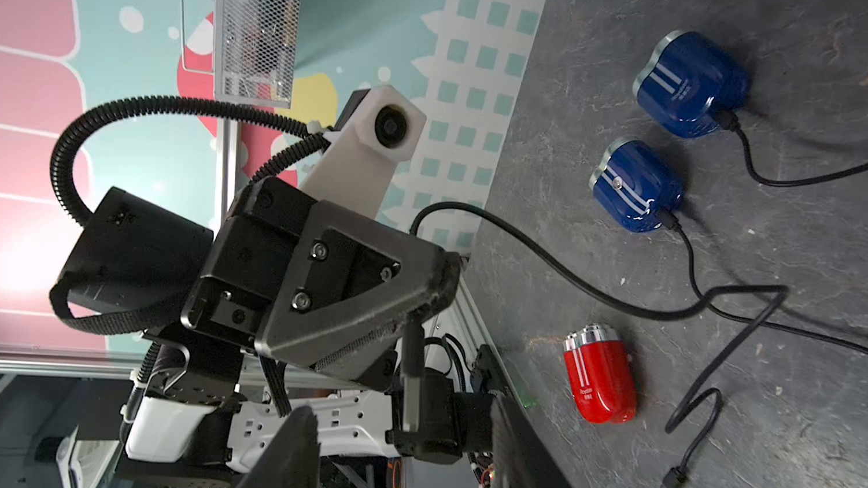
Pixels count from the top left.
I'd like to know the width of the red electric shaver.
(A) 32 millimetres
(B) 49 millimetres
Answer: (B) 49 millimetres
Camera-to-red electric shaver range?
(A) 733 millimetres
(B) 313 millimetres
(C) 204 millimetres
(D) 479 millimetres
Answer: (B) 313 millimetres
